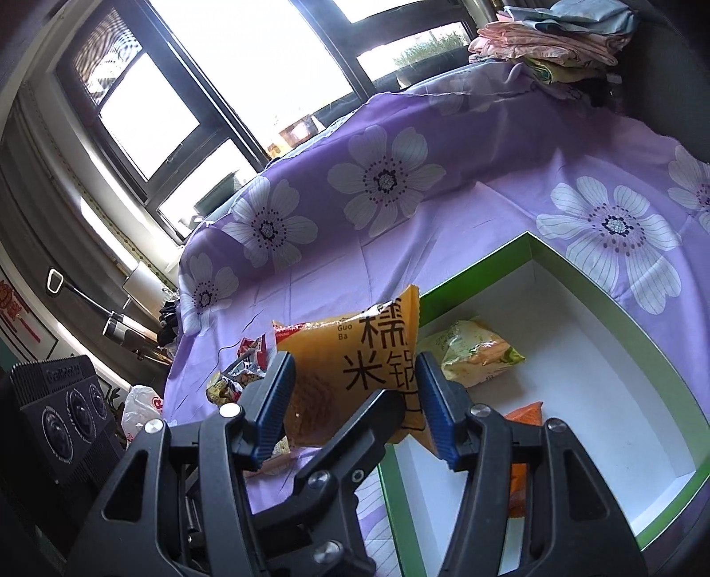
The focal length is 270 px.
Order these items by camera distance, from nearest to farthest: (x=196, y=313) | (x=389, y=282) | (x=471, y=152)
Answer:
(x=389, y=282) → (x=471, y=152) → (x=196, y=313)

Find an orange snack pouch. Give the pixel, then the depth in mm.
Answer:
[528,415], 153 mm

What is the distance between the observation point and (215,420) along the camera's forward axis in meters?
0.068

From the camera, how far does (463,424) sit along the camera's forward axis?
0.230ft

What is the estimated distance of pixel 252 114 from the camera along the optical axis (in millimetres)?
988

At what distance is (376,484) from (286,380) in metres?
0.178

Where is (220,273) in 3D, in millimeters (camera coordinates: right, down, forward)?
(-369, -44, 676)

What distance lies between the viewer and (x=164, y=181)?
3.395 ft

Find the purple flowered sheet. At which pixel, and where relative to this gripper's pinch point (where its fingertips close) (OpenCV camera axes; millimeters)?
(466, 213), offset (169, -154, 259)

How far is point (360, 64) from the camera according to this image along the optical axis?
0.855 metres

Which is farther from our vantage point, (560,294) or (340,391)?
(560,294)

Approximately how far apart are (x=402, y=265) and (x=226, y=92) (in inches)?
46.70

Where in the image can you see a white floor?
(590, 320)

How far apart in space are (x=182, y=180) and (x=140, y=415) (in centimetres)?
105.8

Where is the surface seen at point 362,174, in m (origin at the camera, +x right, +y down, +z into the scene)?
(0.013, -0.242, 0.538)

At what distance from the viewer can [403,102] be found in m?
0.451

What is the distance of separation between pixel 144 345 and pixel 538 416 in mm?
1603

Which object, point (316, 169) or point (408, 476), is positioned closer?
point (408, 476)

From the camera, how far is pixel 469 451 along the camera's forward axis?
0.062 meters

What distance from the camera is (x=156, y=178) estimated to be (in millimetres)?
1013
